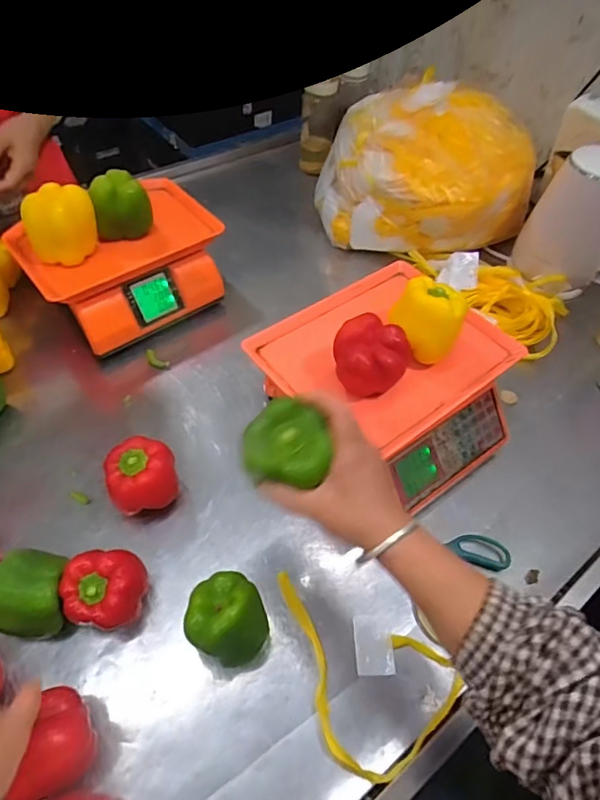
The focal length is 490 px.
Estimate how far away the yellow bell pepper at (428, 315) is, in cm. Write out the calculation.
Opposite edges: (456, 290), (416, 361)
True size ≈ 10.0 cm
Size in the image = sqrt((456 - 416)^2 + (361 - 290)^2) = 81 px
Distance = focal length * true size / size in the image = 490 * 10.0 / 81 = 60.5 cm
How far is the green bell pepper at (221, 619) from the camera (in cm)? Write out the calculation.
Opposite edges: (226, 570), (226, 667)
True size ≈ 9.8 cm
Size in the image = 667 - 570 = 97 px
Distance = focal length * true size / size in the image = 490 * 9.8 / 97 = 49.5 cm
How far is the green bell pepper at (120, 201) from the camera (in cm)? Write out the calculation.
Opposite edges: (119, 169), (119, 240)
True size ≈ 10.5 cm
Size in the image = 240 - 169 = 71 px
Distance = focal length * true size / size in the image = 490 * 10.5 / 71 = 72.5 cm
